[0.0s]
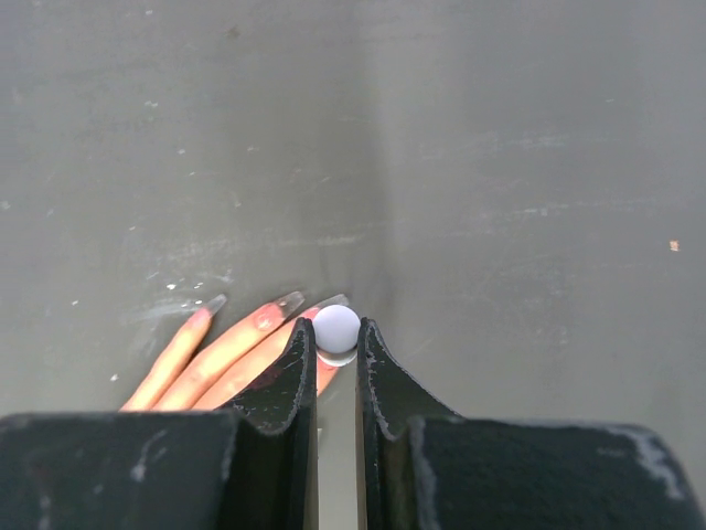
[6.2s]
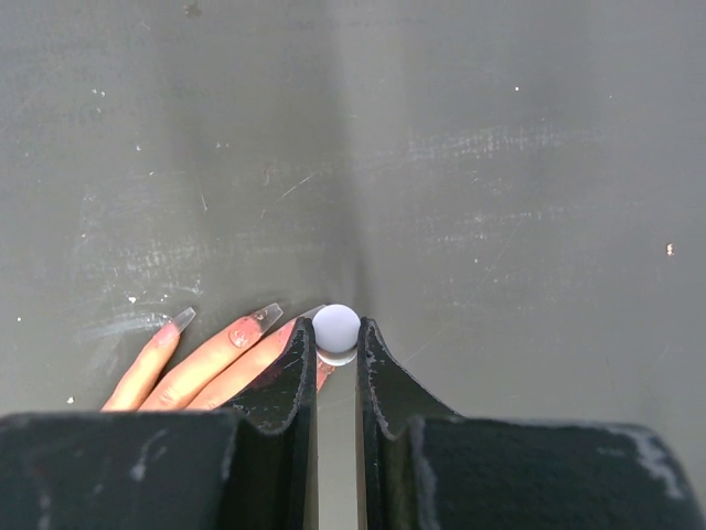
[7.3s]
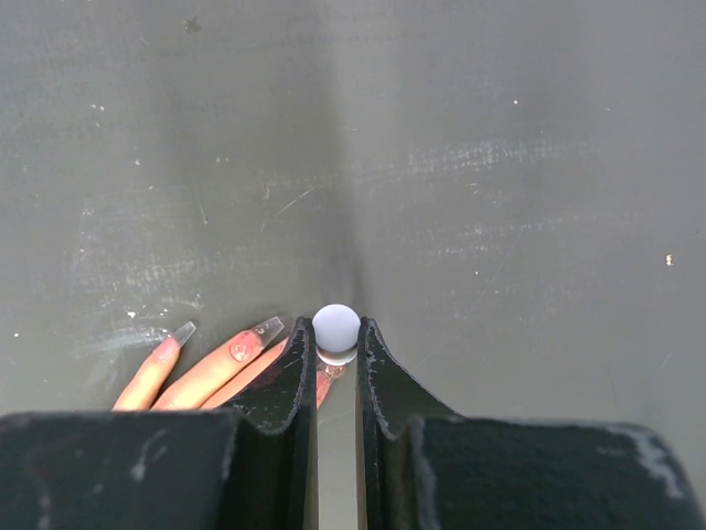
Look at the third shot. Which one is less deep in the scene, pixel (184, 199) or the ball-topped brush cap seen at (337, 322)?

the ball-topped brush cap seen at (337, 322)

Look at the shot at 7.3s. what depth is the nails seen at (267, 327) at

176 millimetres

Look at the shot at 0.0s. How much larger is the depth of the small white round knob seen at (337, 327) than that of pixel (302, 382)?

38 millimetres

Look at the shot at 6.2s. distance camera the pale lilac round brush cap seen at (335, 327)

129 millimetres

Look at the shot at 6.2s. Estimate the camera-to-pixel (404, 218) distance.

167 millimetres

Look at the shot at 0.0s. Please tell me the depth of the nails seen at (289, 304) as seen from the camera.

192 millimetres

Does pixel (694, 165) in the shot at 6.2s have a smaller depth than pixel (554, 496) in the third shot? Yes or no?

no

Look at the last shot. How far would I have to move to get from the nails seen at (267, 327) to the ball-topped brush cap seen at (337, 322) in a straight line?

53 millimetres

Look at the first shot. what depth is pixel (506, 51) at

165 millimetres

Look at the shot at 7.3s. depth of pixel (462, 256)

168 millimetres

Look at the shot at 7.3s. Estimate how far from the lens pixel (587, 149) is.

157 millimetres

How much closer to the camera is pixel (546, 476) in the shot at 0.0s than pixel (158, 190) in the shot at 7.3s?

139 millimetres

